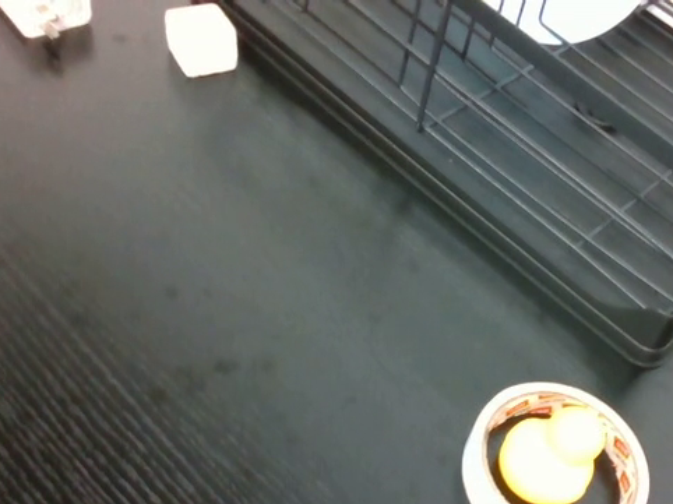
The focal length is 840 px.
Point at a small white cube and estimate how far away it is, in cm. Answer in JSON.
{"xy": [201, 38], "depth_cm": 54.2}
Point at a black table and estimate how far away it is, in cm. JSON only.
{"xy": [204, 418], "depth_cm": 41.0}
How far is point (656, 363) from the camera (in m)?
0.49
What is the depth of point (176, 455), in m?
0.40
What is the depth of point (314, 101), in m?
0.56
